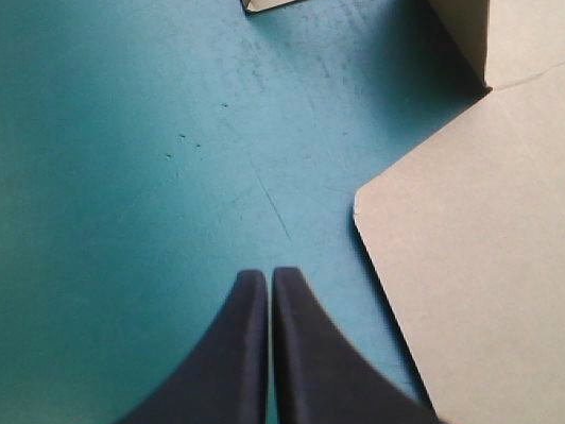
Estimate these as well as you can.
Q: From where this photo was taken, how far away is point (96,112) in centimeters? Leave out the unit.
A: 29.2
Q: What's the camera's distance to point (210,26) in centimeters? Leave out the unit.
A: 30.9
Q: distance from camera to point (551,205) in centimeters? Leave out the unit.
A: 27.9
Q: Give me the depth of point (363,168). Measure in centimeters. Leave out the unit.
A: 28.5
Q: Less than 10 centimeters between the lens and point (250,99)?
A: Nope.
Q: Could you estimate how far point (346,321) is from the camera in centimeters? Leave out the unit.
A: 26.3
